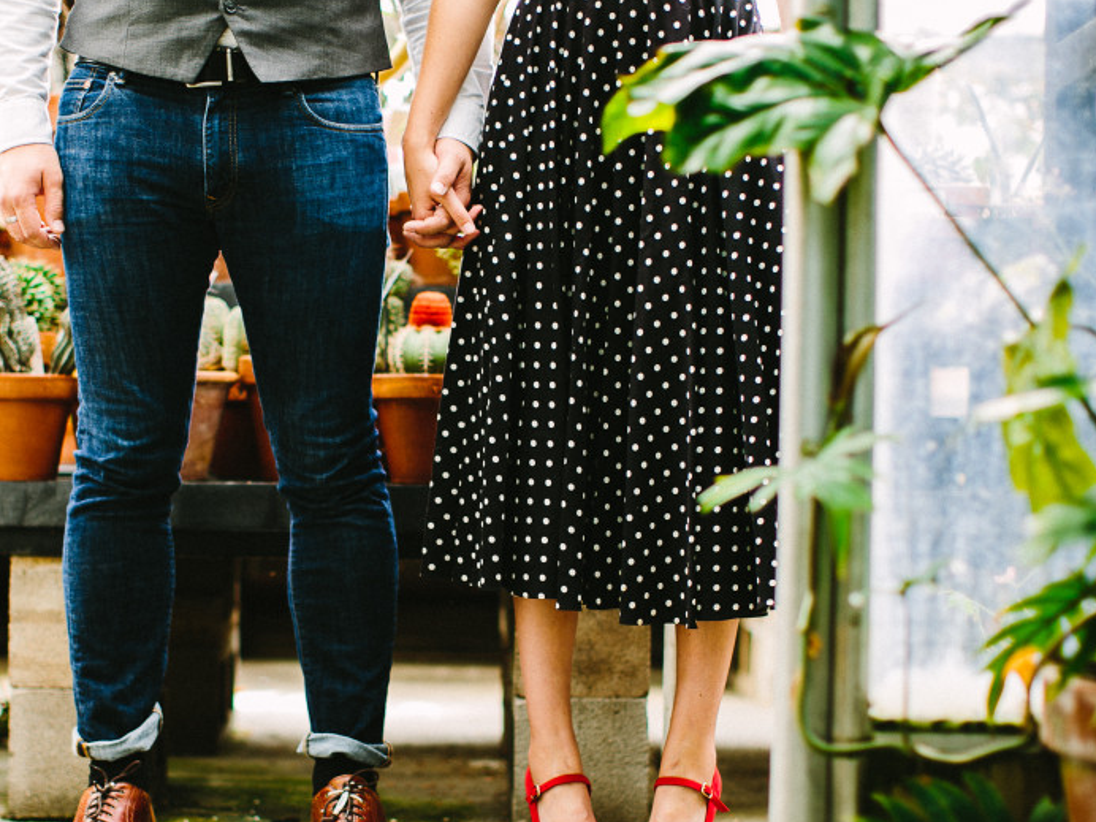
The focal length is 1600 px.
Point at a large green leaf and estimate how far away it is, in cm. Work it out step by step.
Location: (773, 98)
Edges: (605, 121), (1000, 21)
Span in the image = sqrt((1000 - 605)**2 + (121 - 21)**2) = 407 px
Physical span ~ 38.0 cm
Distance = focal length * physical span / span in the image = 1600 * 38.0 / 407 = 149.4 cm
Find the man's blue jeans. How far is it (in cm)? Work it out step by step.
Location: (300, 349)
Edges: (217, 92), (309, 753)
Span in the image = sqrt((309 - 217)**2 + (753 - 92)**2) = 667 px
Physical span ~ 89.7 cm
Distance = focal length * physical span / span in the image = 1600 * 89.7 / 667 = 215.2 cm
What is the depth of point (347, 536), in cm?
219.5
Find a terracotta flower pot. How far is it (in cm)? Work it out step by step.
Location: (26, 425)
Edges: (13, 480), (38, 374)
Span in the image = sqrt((38 - 13)**2 + (480 - 374)**2) = 109 px
Physical span ~ 17.6 cm
Distance = focal length * physical span / span in the image = 1600 * 17.6 / 109 = 258.3 cm
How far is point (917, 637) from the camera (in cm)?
162.1
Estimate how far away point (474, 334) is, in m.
2.23
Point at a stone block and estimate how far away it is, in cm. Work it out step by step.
Location: (602, 761)
Edges: (512, 753), (650, 765)
Span in the image = sqrt((650 - 512)**2 + (765 - 753)**2) = 139 px
Physical span ~ 21.5 cm
Distance = focal length * physical span / span in the image = 1600 * 21.5 / 139 = 247.5 cm
